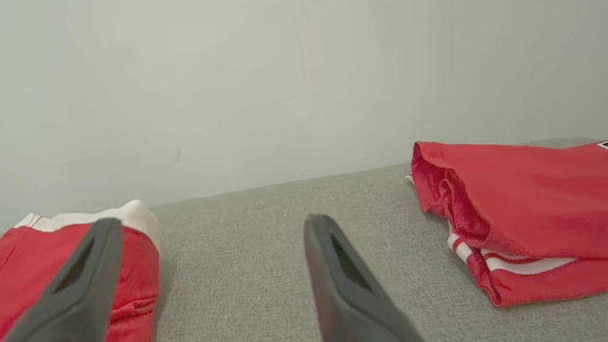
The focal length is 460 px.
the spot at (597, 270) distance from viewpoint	28.9 centimetres
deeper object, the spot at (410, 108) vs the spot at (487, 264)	the spot at (410, 108)
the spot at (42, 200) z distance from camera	62.7 centimetres
